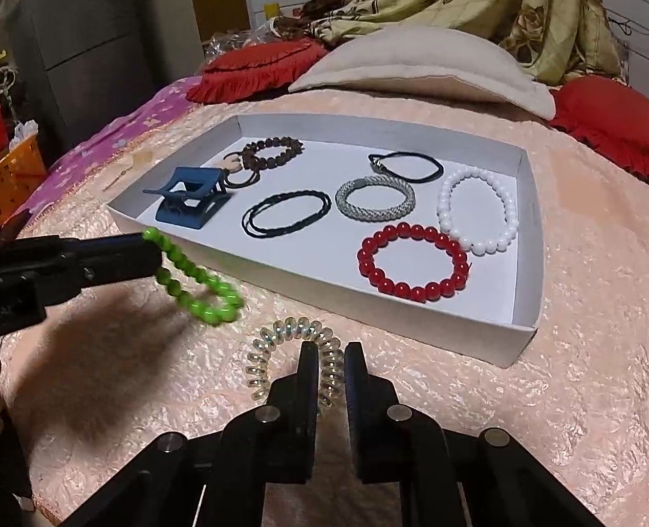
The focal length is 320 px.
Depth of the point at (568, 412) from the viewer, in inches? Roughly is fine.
4 inches
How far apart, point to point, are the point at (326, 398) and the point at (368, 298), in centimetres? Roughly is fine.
5 centimetres
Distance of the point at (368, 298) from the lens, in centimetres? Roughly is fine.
14 centimetres
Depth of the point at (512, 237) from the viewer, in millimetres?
194 millimetres
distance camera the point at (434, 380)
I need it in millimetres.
136 millimetres
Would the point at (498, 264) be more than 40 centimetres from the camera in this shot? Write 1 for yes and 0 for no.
0
